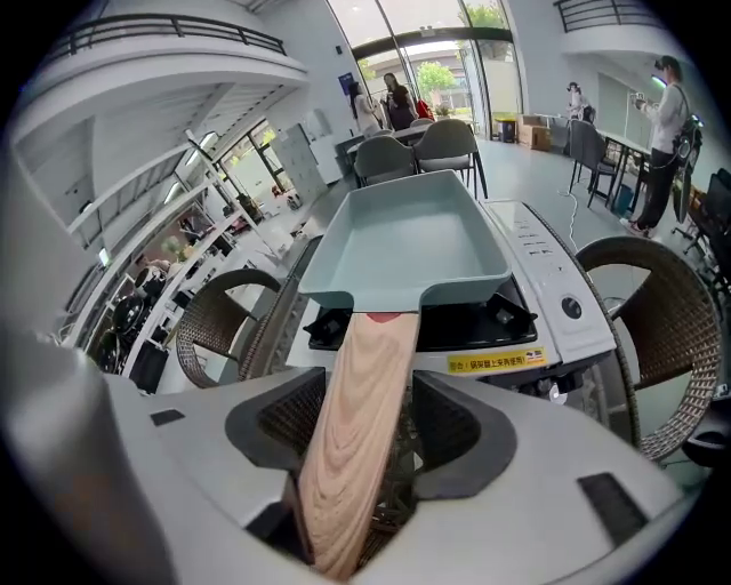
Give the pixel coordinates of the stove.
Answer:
[548,297]

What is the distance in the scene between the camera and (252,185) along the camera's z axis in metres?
4.299

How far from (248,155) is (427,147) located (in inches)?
213.83

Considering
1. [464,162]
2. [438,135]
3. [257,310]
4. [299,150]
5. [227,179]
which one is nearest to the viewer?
[438,135]

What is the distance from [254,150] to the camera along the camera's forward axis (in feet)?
11.629

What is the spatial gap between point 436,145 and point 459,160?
10.60 inches

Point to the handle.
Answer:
(360, 423)

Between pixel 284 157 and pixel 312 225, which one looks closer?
pixel 312 225

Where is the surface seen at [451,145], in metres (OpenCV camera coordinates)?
(0.585, -0.988, 0.937)

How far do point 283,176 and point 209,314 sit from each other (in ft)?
16.627

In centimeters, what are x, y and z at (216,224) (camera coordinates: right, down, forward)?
(-166.4, -69.0, 148.3)

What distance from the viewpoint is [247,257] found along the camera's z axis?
4.916 ft

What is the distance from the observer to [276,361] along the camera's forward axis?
281 mm

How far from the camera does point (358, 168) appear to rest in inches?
46.98

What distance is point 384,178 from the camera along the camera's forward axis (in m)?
1.290

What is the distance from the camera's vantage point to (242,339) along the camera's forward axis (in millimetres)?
735

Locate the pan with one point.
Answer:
[411,247]

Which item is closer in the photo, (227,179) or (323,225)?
(323,225)

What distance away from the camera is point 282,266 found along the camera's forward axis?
1882 millimetres

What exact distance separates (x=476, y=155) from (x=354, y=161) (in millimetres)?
1043
